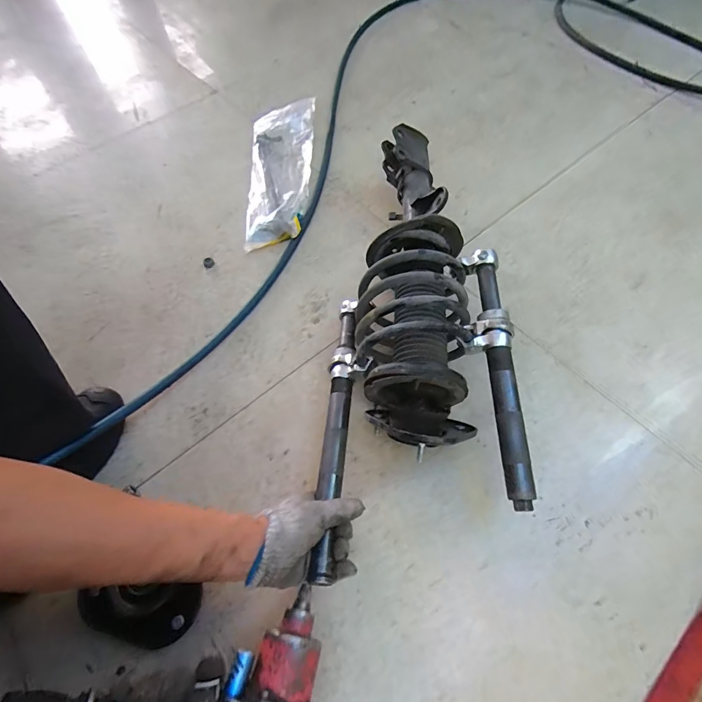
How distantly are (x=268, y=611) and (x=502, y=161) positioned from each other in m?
0.945

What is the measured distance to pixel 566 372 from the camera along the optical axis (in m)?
0.618

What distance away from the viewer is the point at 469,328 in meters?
0.534

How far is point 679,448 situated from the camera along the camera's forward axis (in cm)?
54.8

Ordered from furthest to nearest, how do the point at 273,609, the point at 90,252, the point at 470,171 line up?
1. the point at 470,171
2. the point at 90,252
3. the point at 273,609

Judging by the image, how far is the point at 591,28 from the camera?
1.182 meters

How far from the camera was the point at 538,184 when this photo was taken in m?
0.828

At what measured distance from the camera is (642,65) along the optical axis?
3.523ft

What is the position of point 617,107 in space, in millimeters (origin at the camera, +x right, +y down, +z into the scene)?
(643, -587, 949)

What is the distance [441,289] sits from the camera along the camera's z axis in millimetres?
525

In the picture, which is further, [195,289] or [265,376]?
[195,289]

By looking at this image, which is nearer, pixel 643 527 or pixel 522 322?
pixel 643 527

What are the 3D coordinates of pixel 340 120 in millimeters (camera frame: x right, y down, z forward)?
(-26, -561, 958)

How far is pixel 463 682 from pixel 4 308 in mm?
631

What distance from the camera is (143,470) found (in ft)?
1.866

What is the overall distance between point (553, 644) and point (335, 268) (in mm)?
630

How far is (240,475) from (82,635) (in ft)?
0.894

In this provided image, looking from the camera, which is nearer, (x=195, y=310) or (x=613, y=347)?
(x=613, y=347)

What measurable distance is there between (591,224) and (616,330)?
0.800 feet

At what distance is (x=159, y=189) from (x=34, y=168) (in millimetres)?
317

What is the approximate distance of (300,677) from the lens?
1.241ft

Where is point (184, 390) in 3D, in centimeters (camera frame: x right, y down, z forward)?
(-26.1, 6.2, 61.6)

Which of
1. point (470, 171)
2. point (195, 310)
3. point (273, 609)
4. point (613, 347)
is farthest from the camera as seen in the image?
point (470, 171)
